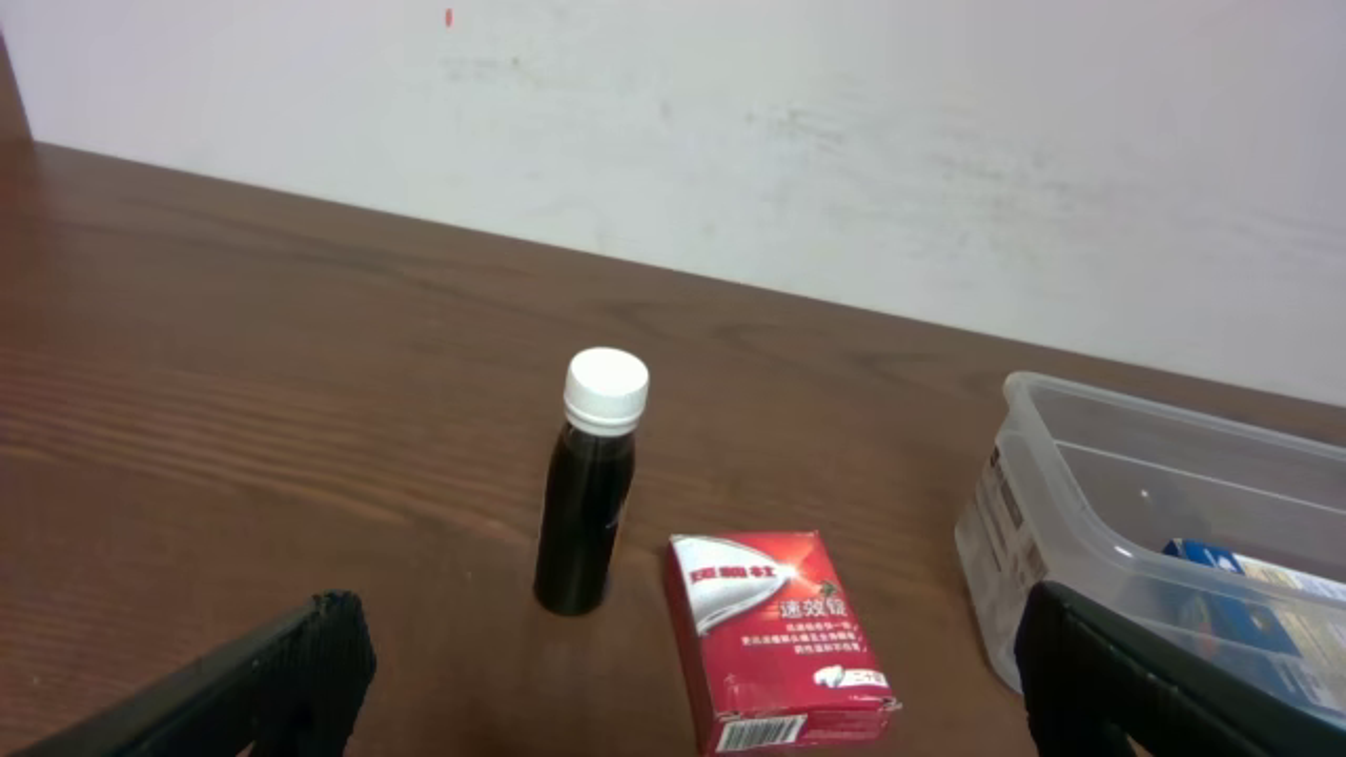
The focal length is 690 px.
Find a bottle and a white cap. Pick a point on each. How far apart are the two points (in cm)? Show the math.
Bottle: pixel (592, 472), depth: about 25.0 cm
White cap: pixel (610, 375), depth: about 23.8 cm
Offset across the image: about 3.6 cm
Depth offset = 25.0 - 23.8 = 1.2 cm
Total distance = sqrt(offset across the image^2 + depth offset^2) = sqrt(3.6^2 + 1.2^2) = 3.8 cm
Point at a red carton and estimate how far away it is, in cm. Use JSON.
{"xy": [787, 684], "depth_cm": 24.4}
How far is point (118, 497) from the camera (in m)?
0.292
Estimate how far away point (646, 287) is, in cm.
56.5
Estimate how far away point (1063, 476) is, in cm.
26.7
